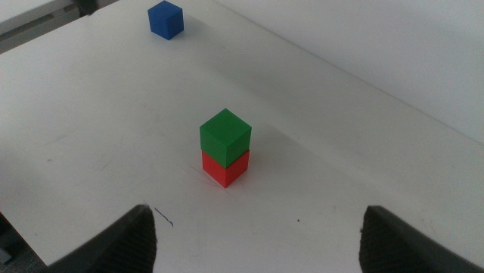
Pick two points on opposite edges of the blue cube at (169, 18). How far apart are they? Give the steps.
Physical size ≈ 7.0 cm
Edges: (149, 22), (182, 17)
Size in pixels = √((182 - 149)² + (22 - 17)²) = 33 px
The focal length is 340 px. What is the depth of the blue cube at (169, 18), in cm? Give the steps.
Depth = focal length × physical size / size in pixels = 340 × 7.0 / 33 = 72.1 cm
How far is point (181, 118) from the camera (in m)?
0.587
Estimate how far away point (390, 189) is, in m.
0.543
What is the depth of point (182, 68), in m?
0.658
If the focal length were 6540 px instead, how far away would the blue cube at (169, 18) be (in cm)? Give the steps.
Depth = focal length × physical size / size in pixels = 6540 × 7.0 / 33 = 1387.3 cm
